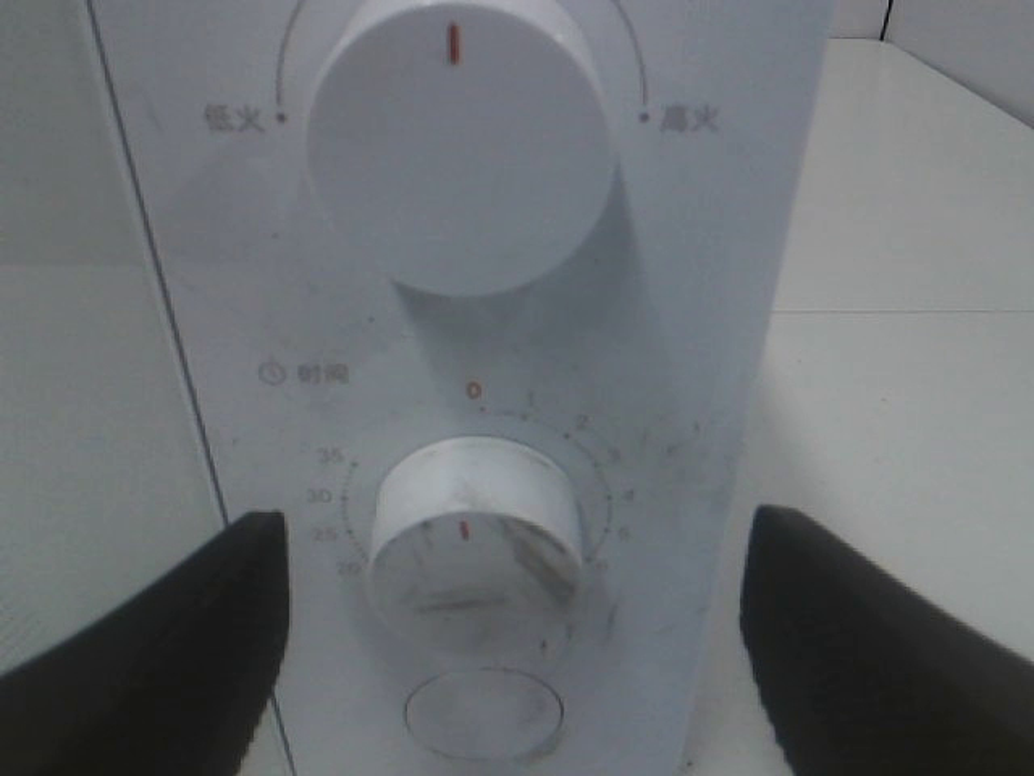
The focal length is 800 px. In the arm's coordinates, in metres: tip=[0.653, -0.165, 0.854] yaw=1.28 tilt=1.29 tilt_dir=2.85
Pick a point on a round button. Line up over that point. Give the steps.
Round button: pixel (461, 154)
Spot straight below the gripper: below the image
Error right in the image ≈ -0.009 m
Error up in the image ≈ 0.013 m
Image right, in the arm's axes = (cos(yaw), sin(yaw)) = (cos(1.28), sin(1.28)) = (0.287, 0.958)
Image up, in the arm's axes = (-sin(yaw), cos(yaw)) = (-0.958, 0.287)
Move = error right · image right + error up · image up = -0.009 · (0.287, 0.958) + 0.013 · (-0.958, 0.287) = (-0.015, -0.005) m
Goal = tip + move = (0.653, -0.165) + (-0.015, -0.005) = (0.638, -0.170) m
Length of the move = √((-0.015)² + (-0.005)²) = 0.016 m
Lined up before moving (within 0.02 m)? 0.016 < 0.02, so yes
